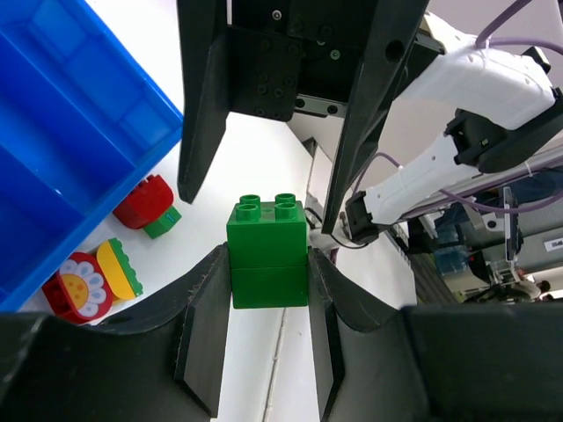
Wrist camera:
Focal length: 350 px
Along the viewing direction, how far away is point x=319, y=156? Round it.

Depth: 91 cm.

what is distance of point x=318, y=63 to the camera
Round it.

Roughly 19 cm from the viewpoint.

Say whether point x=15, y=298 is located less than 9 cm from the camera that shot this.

No.

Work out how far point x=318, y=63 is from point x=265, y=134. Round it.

Best guess: 55 cm.

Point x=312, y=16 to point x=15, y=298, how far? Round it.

~24 cm

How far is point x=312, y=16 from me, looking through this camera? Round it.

Roughly 17 cm from the viewpoint.

